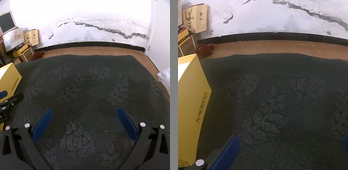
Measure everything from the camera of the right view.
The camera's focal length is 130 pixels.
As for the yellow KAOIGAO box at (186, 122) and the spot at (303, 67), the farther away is the spot at (303, 67).
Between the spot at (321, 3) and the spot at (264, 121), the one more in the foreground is the spot at (264, 121).
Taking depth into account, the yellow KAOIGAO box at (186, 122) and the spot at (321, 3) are 158 centimetres apart.
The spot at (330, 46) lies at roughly 140 centimetres from the camera.
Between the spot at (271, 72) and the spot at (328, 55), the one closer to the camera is the spot at (271, 72).
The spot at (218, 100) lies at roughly 29 centimetres from the camera.
